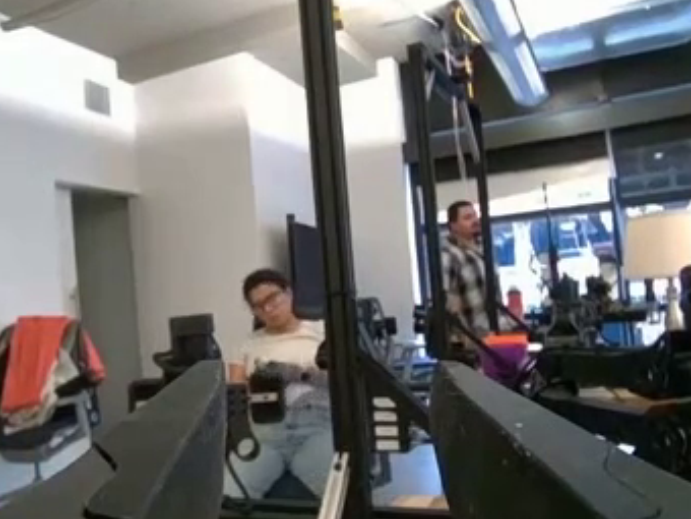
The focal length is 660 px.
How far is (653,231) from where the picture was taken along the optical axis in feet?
7.23

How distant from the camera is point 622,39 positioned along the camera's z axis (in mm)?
4874

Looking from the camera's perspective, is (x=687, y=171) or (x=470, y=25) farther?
(x=687, y=171)

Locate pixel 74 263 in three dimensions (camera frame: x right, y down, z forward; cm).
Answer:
(-199.8, 2.7, 471.3)

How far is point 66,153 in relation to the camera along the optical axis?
457.8 cm

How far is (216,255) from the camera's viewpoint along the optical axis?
4.92m

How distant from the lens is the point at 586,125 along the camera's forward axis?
511.3 cm

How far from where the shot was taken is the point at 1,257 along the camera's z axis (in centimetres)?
401.9

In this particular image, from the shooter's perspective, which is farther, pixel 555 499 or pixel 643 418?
pixel 643 418

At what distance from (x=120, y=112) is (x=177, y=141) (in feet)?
1.63

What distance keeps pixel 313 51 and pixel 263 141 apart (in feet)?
14.32

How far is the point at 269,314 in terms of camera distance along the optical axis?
2.56 meters

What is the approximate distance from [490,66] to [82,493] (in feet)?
18.00

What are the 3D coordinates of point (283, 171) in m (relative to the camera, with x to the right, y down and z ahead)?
(-0.507, -0.692, 5.293)

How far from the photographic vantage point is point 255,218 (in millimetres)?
4880

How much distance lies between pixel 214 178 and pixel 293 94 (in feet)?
3.52

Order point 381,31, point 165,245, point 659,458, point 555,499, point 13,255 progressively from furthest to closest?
point 165,245 → point 381,31 → point 13,255 → point 659,458 → point 555,499

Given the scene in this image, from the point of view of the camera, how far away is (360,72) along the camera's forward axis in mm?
4758

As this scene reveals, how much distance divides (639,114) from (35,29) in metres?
4.32

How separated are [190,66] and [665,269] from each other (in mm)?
3827

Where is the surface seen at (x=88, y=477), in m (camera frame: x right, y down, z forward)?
(-0.027, 0.023, 0.066)

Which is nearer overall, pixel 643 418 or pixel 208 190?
pixel 643 418

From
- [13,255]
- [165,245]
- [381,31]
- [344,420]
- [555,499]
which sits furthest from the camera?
[165,245]
